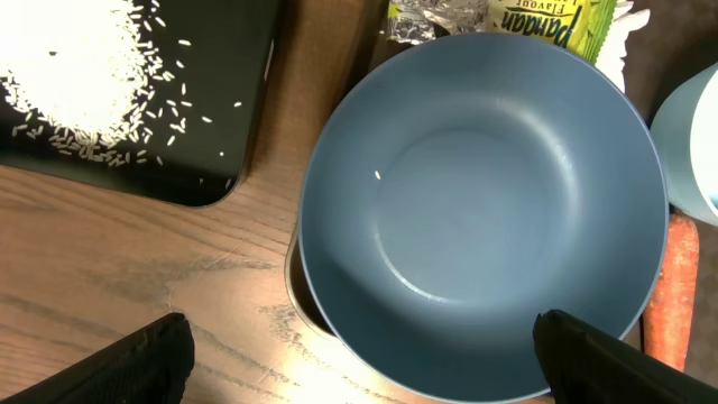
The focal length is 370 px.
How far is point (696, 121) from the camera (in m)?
0.200
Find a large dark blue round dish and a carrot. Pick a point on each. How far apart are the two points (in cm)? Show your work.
Large dark blue round dish: at (485, 211), depth ≈ 24.2 cm
Carrot: at (669, 310), depth ≈ 23.1 cm
Offset in the image plane ≈ 13.1 cm
Depth offset = 24.2 − 23.1 = 1.1 cm
Distance = √(offset in the image plane² + depth offset²) = √(13.1² + 1.1²) = 13.1 cm
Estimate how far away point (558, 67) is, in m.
0.202
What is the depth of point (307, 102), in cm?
23.7
